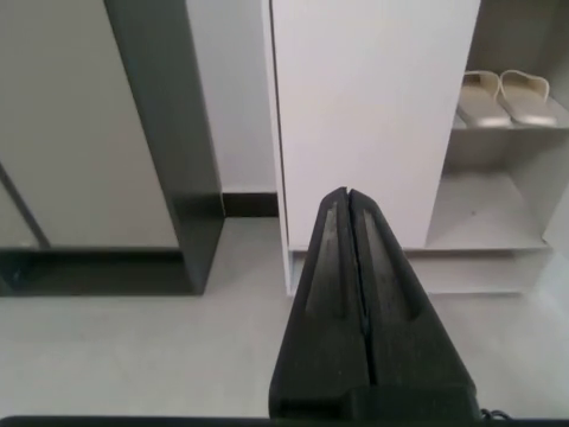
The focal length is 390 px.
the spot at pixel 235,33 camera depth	0.682 m
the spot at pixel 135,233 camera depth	0.644 m
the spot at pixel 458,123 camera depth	0.559 m
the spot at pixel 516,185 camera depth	0.726 m
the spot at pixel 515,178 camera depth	0.726 m
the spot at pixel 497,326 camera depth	0.657 m
